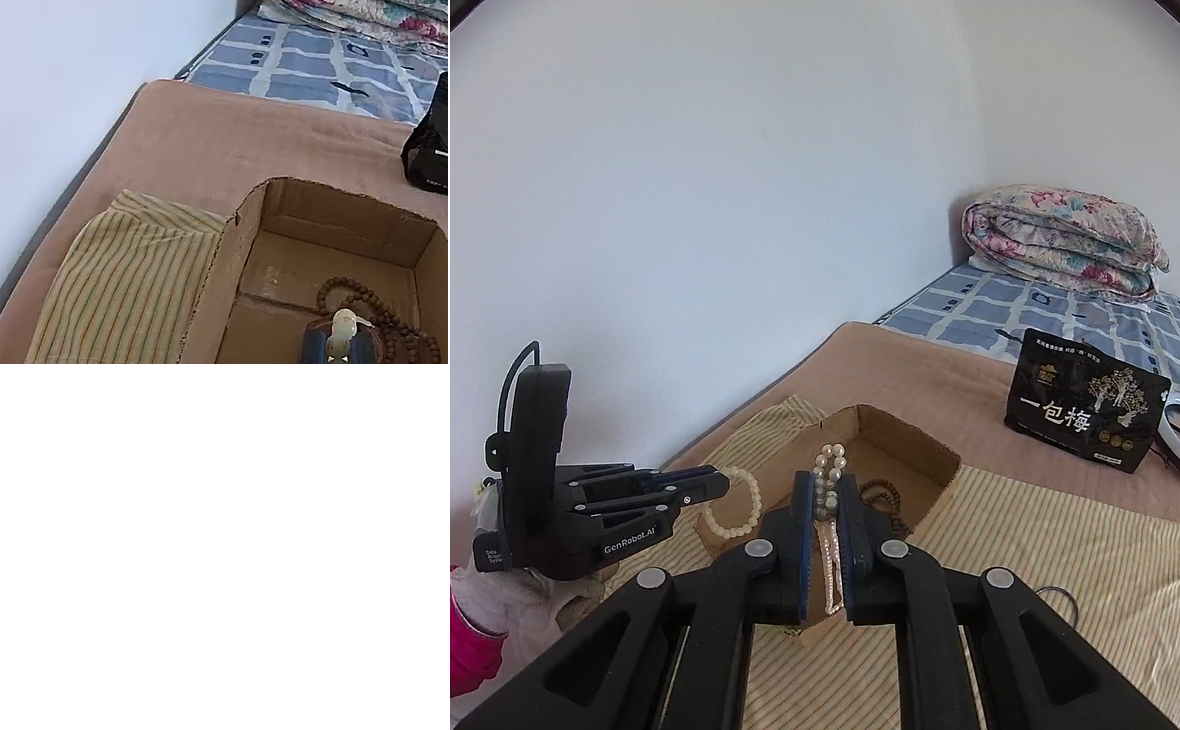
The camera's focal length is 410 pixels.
- I need to know: is the open cardboard box at pixel (215, 312) over 20 cm from the camera? Answer yes or no.
- yes
- Estimate the distance that separates pixel (295, 205) and the open cardboard box at pixel (215, 312).
- about 13.2 cm
- How long would a straight line from pixel (132, 198) to pixel (259, 356) be?
- about 20.7 cm
- Could you estimate how far pixel (259, 356) is from the camera?
- about 27.5 cm
